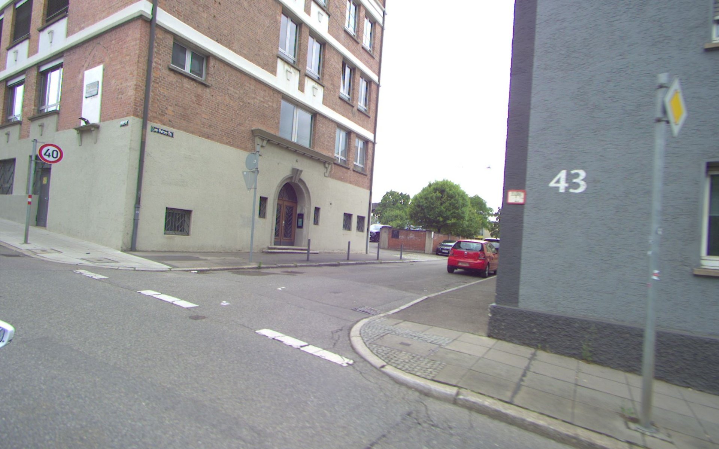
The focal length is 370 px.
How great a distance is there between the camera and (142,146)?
11527 mm

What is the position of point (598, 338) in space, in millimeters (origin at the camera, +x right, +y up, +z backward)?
(3096, -1309, -4811)

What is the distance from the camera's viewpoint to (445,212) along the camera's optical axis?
3665 cm

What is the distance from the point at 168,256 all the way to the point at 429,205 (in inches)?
1109

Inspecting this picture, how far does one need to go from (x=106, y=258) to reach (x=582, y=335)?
11.1 m

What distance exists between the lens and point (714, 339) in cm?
428

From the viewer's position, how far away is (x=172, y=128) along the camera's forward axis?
12.5m

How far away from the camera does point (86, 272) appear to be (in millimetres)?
7973

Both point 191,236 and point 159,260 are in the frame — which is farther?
point 191,236

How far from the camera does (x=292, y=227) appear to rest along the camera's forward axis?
819 inches

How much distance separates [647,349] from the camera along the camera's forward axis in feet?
15.0

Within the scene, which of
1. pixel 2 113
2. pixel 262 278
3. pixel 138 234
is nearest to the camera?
pixel 262 278

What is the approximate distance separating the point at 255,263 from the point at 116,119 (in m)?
6.27

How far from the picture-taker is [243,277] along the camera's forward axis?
967 centimetres

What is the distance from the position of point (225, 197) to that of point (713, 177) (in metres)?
13.8

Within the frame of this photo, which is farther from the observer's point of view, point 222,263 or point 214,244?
point 214,244

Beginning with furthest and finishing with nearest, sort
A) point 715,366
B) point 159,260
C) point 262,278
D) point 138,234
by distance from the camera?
point 138,234 > point 159,260 > point 262,278 > point 715,366

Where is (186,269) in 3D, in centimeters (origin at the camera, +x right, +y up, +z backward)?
(-471, -90, -997)

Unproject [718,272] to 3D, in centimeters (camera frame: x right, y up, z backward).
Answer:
(415, -43, -429)

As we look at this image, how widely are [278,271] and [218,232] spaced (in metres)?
3.71

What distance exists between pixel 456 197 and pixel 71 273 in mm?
32632

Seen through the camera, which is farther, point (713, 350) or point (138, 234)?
point (138, 234)

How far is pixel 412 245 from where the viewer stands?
32.0m
